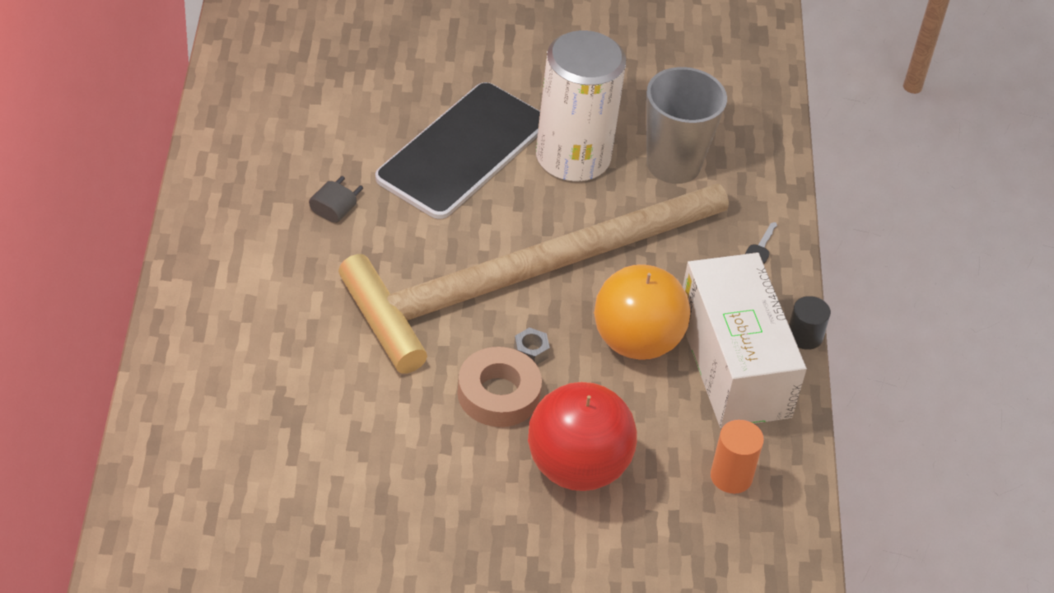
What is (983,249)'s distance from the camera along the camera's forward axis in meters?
2.614

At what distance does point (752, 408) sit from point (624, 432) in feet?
0.427

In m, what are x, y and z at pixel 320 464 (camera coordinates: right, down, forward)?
(-0.156, 0.127, 1.493)

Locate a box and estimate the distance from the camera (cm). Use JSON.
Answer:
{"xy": [742, 340], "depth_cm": 152.4}

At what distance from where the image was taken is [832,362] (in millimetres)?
2465

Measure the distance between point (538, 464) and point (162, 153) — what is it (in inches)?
48.05

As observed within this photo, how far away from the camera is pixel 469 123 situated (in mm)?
1737

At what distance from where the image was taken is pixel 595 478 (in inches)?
57.34

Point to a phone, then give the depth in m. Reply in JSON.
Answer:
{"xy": [460, 151], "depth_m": 1.714}

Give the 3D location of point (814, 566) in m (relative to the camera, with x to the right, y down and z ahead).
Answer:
(0.214, 0.201, 1.468)

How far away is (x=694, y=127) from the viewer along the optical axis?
165.5 cm

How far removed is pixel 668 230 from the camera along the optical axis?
1.671 m

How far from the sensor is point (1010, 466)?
237.9 centimetres

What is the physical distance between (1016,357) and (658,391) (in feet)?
3.484

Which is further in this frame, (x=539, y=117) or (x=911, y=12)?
(x=911, y=12)

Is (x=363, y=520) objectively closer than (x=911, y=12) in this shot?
Yes

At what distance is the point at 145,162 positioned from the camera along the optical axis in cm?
242.3

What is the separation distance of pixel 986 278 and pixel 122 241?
110.9 centimetres

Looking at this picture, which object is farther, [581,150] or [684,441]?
[581,150]
